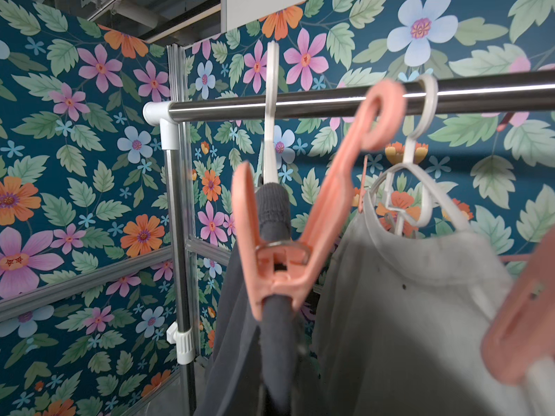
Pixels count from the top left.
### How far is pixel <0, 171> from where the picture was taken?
42.0cm.

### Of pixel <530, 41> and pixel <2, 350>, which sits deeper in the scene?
Pixel <2, 350>.

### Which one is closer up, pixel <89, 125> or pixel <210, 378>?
Pixel <210, 378>.

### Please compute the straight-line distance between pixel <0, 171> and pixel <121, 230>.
24.5cm.

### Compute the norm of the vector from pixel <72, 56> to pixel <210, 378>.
66.4cm.

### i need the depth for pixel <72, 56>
47.6cm.

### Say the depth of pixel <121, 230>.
60.8cm.

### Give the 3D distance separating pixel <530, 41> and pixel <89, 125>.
77.0cm.

